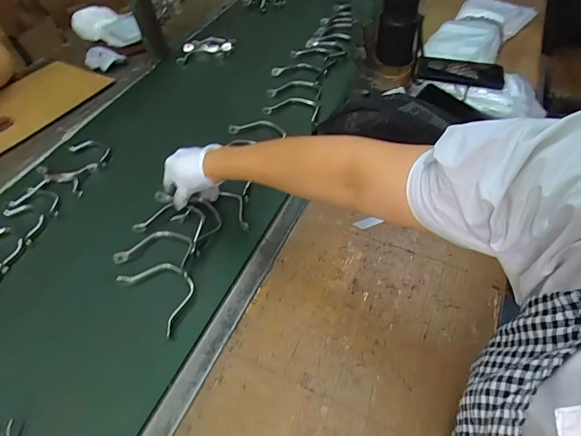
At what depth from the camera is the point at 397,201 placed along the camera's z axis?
37.3 cm

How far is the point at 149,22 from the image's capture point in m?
0.935

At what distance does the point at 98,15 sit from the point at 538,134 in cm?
120.1

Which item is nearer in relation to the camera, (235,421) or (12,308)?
(235,421)

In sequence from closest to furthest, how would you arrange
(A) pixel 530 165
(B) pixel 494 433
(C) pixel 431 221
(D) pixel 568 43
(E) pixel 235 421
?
(B) pixel 494 433, (A) pixel 530 165, (C) pixel 431 221, (E) pixel 235 421, (D) pixel 568 43

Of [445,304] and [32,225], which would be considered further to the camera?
[32,225]

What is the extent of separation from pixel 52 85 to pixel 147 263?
625mm

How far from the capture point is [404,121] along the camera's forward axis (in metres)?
0.611

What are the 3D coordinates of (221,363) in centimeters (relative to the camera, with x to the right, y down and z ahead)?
(-8.8, 18.6, 48.0)

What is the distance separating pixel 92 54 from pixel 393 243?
0.908m

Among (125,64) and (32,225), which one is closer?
(32,225)

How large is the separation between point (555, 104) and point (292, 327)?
3.739 feet

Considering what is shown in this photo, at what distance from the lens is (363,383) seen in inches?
18.07

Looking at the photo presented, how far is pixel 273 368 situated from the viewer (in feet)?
1.556

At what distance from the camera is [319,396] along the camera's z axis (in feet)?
1.482

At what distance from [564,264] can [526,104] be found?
2.035 ft

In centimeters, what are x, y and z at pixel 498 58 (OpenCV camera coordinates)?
(47.5, -36.4, 86.2)

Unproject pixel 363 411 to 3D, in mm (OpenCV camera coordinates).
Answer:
(86, 225, 440)

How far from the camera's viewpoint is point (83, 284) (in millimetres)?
558

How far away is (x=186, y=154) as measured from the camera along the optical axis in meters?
0.553

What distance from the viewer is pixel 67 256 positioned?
23.42 inches

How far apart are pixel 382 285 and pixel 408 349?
9.6cm

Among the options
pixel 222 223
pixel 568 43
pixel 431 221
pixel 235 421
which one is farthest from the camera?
pixel 568 43
